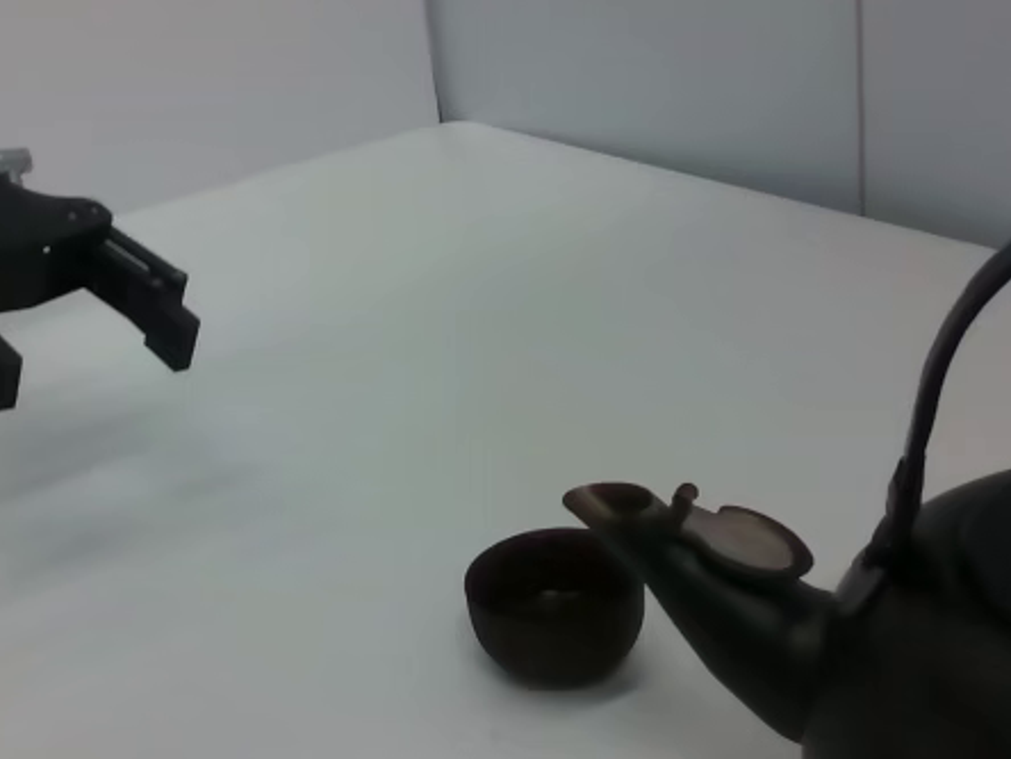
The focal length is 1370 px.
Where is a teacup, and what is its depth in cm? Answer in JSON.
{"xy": [559, 602], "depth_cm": 39.9}
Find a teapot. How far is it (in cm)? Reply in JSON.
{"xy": [952, 705], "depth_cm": 26.3}
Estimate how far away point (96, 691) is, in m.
0.423
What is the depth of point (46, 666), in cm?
44.0
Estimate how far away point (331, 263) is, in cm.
76.7
